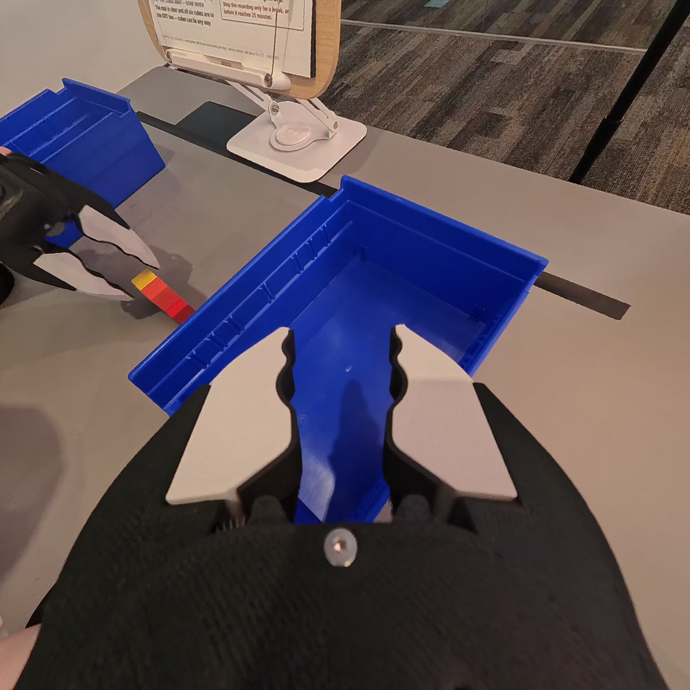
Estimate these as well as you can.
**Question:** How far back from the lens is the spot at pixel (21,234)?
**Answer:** 25.3 centimetres

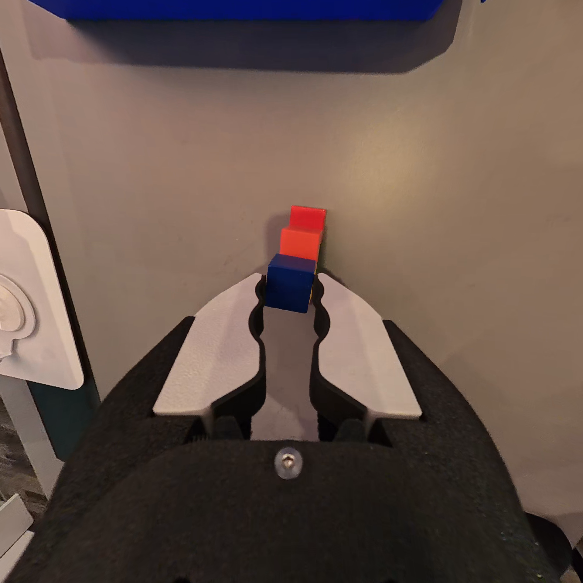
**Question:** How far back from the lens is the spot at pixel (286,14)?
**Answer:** 15.4 centimetres

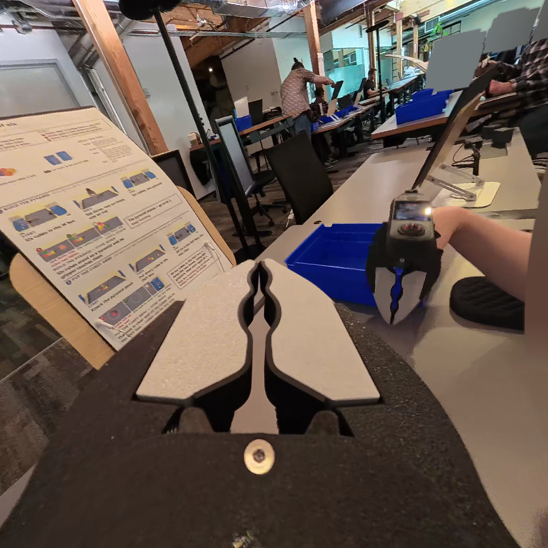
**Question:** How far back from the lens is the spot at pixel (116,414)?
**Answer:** 5.7 centimetres

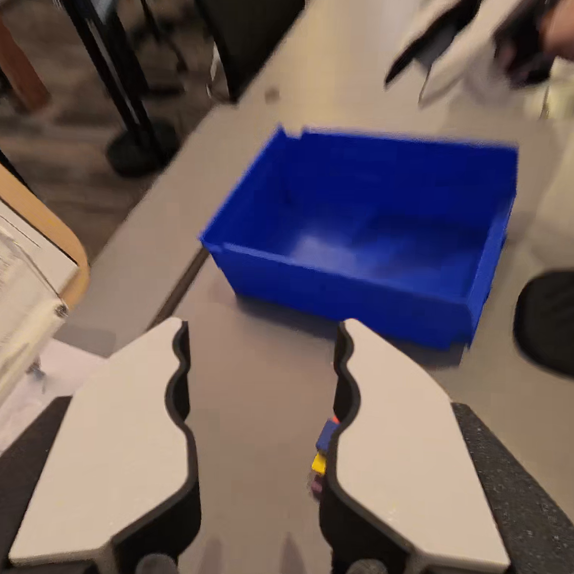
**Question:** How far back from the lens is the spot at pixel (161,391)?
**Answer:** 9.0 centimetres

